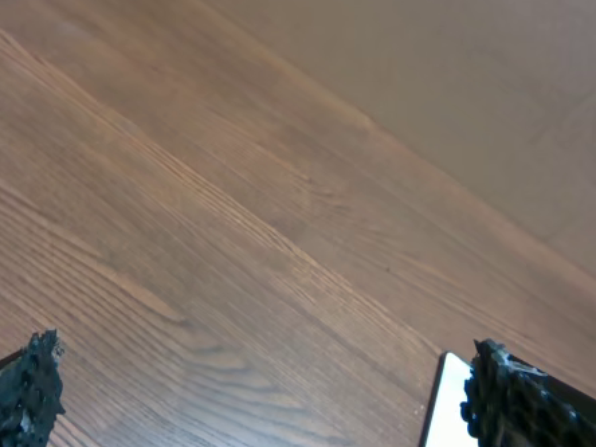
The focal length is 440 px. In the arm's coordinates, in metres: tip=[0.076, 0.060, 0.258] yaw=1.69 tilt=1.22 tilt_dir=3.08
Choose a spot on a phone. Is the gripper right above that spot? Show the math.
Phone: pixel (449, 423)
Going straight down, the gripper lands: below the image
Error right in the image ≈ 0.327 m
Error up in the image ≈ 0.094 m
Image right, in the arm's axes = (cos(yaw), sin(yaw)) = (cos(1.69), sin(1.69)) = (-0.119, 0.993)
Image up, in the arm's axes = (-sin(yaw), cos(yaw)) = (-0.993, -0.119)
Move = error right × image right + error up × image up = 0.327 × (-0.119, 0.993) + 0.094 × (-0.993, -0.119) = (-0.132, 0.314) m
New position = tip + move = (0.076, 0.060) + (-0.132, 0.314) = (-0.056, 0.374) m
Length of the move = √((-0.132)² + 0.314²) = 0.341 m
Lined up (within 0.02 m)? 0.341 ≥ 0.02, so no
